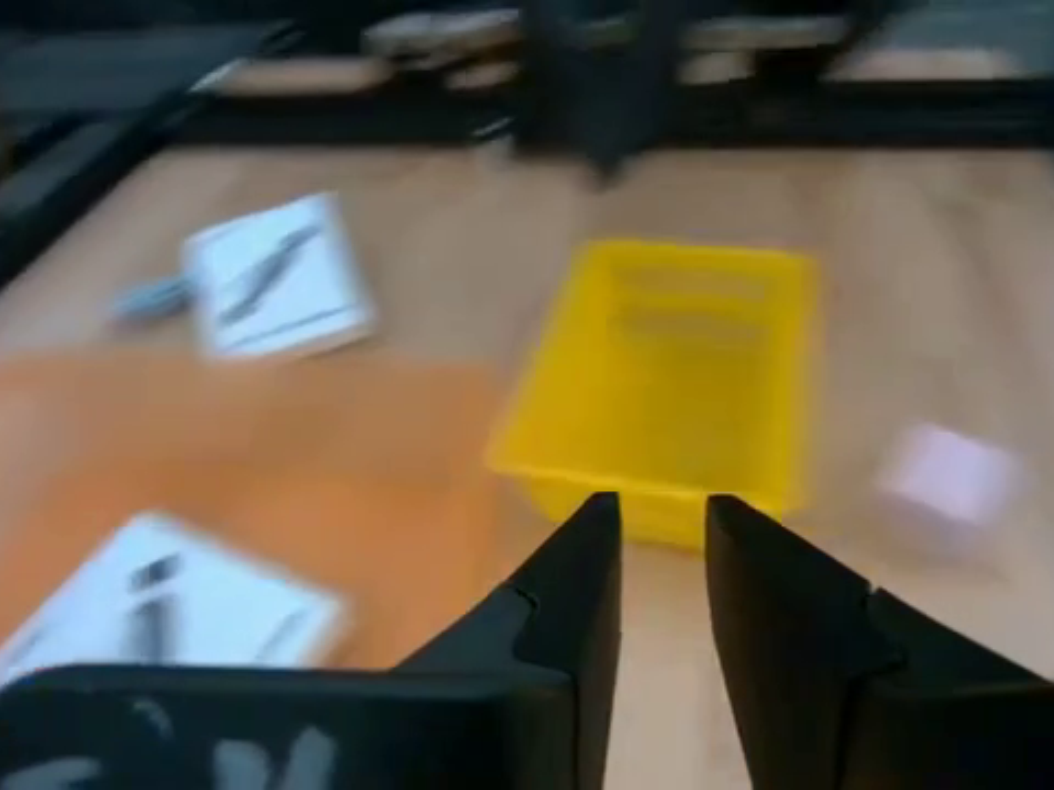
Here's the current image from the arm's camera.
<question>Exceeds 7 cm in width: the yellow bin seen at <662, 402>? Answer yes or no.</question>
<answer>yes</answer>
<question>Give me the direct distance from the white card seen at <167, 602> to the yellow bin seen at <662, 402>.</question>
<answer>23.6 cm</answer>
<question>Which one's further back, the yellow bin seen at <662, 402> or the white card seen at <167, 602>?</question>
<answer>the yellow bin</answer>
